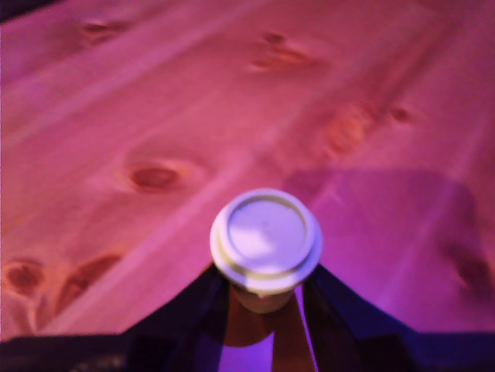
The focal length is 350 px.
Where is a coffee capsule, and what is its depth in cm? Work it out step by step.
Position in the image: (265, 236)
Opposite edges: (228, 204), (303, 279)
Size in pixels = √((303 − 228)² + (279 − 204)²) = 106 px
True size ≈ 3.3 cm
Depth = focal length × true size ÷ size in pixels = 350 × 3.3 ÷ 106 = 10.9 cm
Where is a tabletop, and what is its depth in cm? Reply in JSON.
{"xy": [155, 117], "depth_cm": 19.9}
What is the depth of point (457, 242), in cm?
16.1
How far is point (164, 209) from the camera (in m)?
0.16
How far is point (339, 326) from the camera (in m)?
0.08
